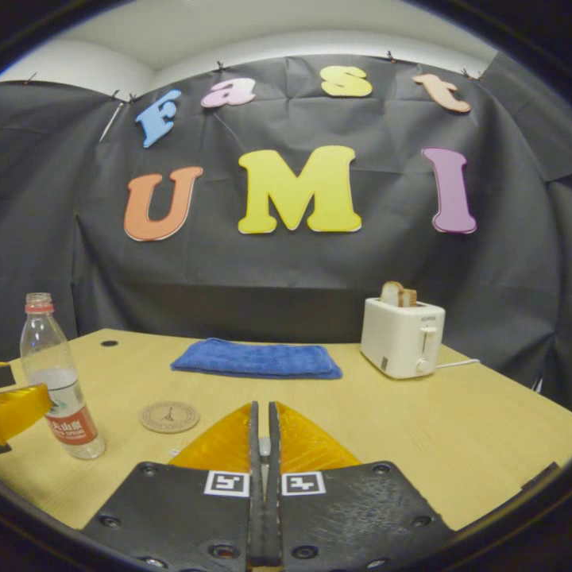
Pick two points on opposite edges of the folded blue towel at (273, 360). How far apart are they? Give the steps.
Real size: about 35.2 cm
Opposite edges: (181, 355), (337, 365)
Apparent size = sqrt((337 - 181)^2 + (365 - 355)^2) = 156 px
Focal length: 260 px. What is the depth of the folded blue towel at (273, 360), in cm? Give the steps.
Distance from the camera = focal length * real size / apparent size = 260 * 35.2 / 156 = 58.7 cm
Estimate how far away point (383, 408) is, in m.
0.369
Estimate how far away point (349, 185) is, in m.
0.635
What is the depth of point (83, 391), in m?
0.385
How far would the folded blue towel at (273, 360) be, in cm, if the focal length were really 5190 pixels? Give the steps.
Distance from the camera = focal length * real size / apparent size = 5190 * 35.2 / 156 = 1171.1 cm
